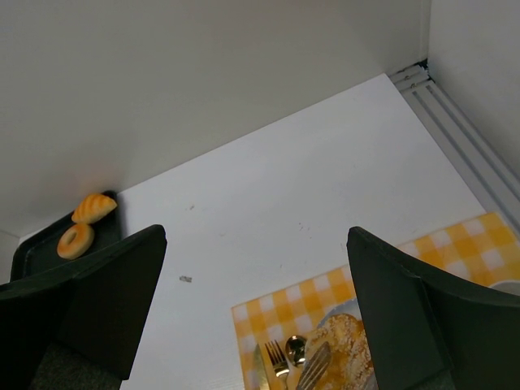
Planning a pinch grasp: is the bread @ (96, 205) narrower than the 10 centimeters finger gap? (Y/N)
Answer:
Y
Which one is less deep in the scene, the yellow checked placemat or the bread @ (96, 205)? Reply in plain English.
Answer:
It's the yellow checked placemat.
